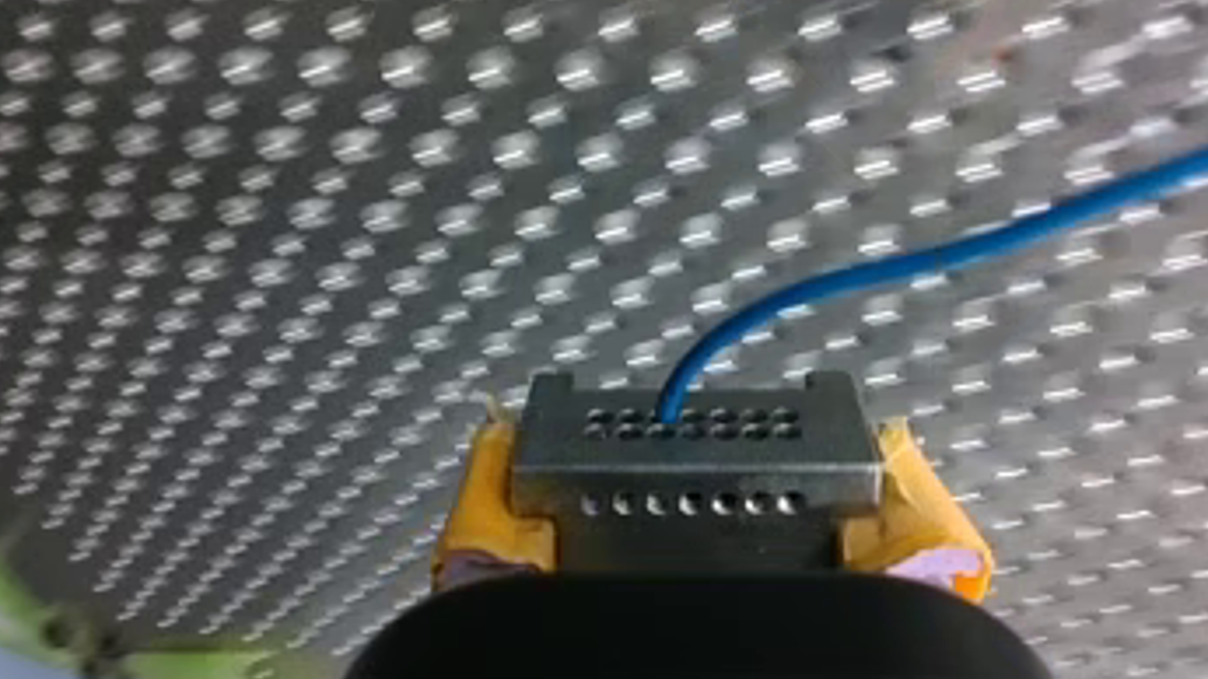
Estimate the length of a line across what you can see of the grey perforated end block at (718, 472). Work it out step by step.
Physical size ≈ 4.5 cm
Opposite edges: (512, 472), (880, 472)
Size in the image = 880 - 512 = 368 px
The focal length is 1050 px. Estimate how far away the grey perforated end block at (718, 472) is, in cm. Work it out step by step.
Distance from the camera = focal length · physical size / size in the image = 1050 · 4.5 / 368 = 12.8 cm
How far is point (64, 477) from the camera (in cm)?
37.7
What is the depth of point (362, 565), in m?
0.370
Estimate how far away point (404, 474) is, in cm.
32.8
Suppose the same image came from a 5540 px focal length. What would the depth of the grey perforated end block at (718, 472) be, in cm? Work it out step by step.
Distance from the camera = focal length · physical size / size in the image = 5540 · 4.5 / 368 = 67.7 cm
